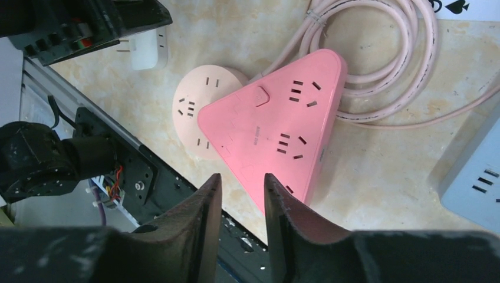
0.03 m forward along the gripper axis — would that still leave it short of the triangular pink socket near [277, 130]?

yes

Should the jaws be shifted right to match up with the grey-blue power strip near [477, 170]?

yes

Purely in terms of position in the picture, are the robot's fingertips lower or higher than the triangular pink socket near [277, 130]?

lower

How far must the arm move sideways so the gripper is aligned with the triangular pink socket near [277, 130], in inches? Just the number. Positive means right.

1

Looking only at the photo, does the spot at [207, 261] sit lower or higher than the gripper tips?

lower

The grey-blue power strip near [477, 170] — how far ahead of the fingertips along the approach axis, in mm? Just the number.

14

